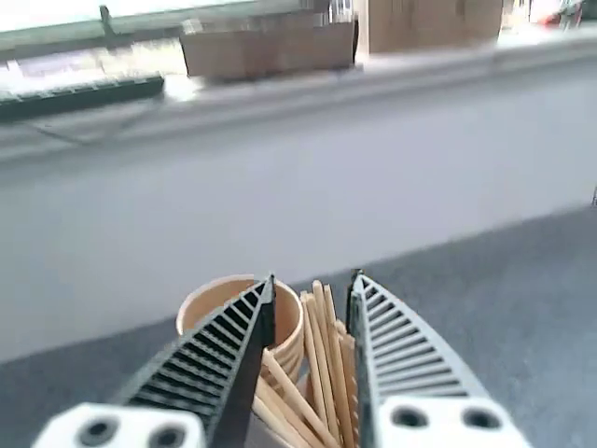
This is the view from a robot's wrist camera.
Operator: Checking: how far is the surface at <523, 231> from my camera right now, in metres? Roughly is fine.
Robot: 0.62 metres
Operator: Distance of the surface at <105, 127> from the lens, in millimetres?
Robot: 457 millimetres
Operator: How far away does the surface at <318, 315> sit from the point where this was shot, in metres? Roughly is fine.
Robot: 0.26 metres
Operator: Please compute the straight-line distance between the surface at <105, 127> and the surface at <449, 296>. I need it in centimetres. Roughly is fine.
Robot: 44 centimetres
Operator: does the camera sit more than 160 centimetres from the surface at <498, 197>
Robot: no
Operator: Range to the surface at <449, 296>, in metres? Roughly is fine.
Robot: 0.51 metres
